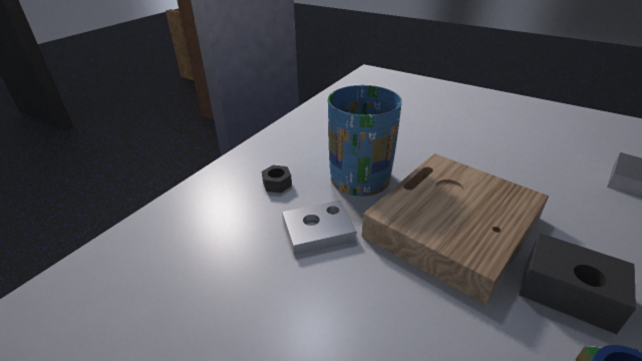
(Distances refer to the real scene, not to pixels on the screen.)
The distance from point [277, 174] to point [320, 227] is 11.4 cm.
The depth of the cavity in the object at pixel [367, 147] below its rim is 9.9 cm.
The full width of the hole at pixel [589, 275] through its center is 2.3 cm.
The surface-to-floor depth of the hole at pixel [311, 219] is 0.8 cm.
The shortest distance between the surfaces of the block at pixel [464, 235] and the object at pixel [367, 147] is 2.4 cm.
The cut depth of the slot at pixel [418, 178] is 1.9 cm.
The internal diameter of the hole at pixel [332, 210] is 1.4 cm.
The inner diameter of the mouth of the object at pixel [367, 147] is 7.6 cm.
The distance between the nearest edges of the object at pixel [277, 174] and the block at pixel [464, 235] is 11.4 cm.
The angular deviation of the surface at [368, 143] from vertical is 1 degree.
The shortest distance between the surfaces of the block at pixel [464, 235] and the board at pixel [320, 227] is 0.8 cm.
